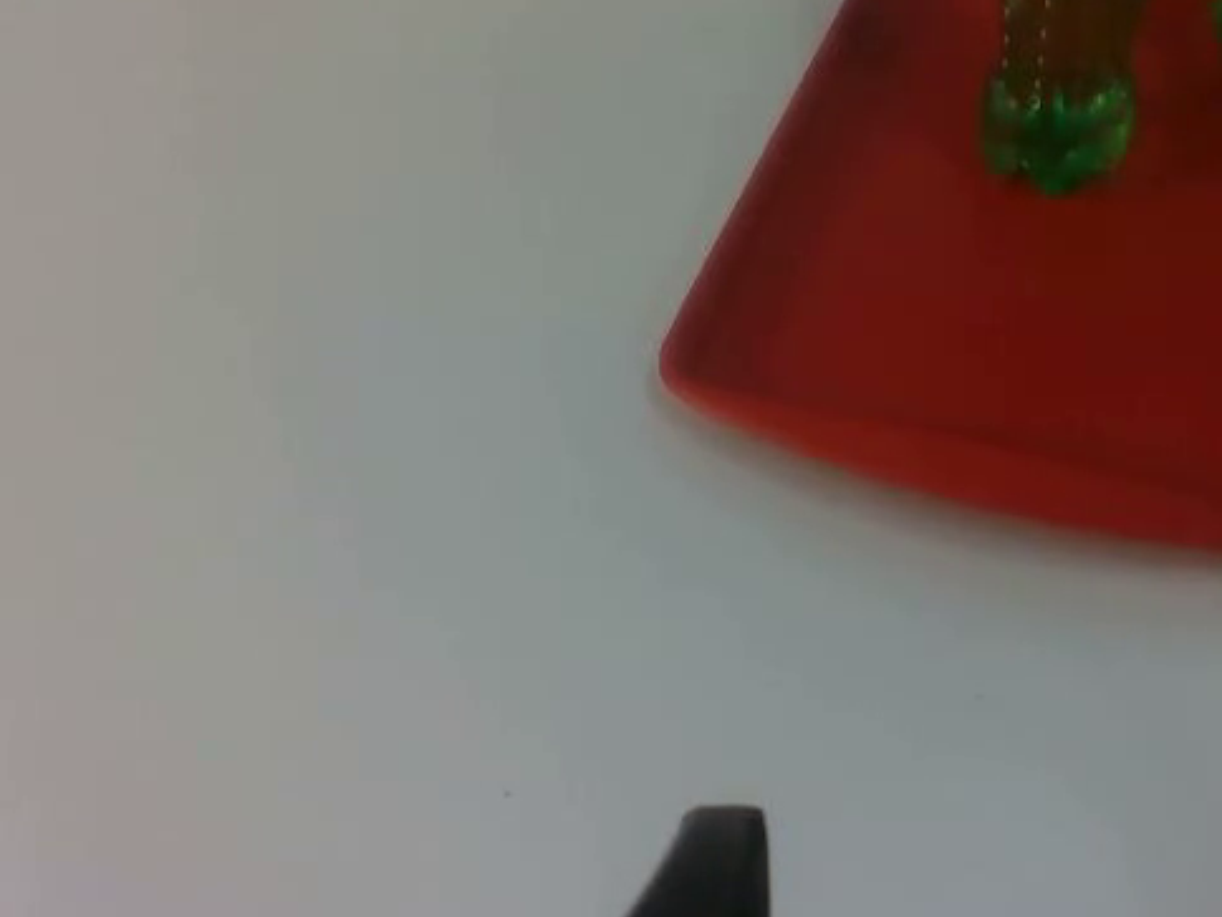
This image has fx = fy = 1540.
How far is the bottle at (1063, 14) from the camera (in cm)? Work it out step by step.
Physical size ≈ 4.9 cm
Opposite edges: (1003, 6), (1138, 25)
Apparent size = √((1138 - 1003)² + (25 - 6)²) = 136 px
Distance = focal length · physical size / apparent size = 1540 · 4.9 / 136 = 55.5 cm
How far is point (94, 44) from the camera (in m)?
0.672
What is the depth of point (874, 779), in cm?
44.6
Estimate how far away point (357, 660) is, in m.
0.471
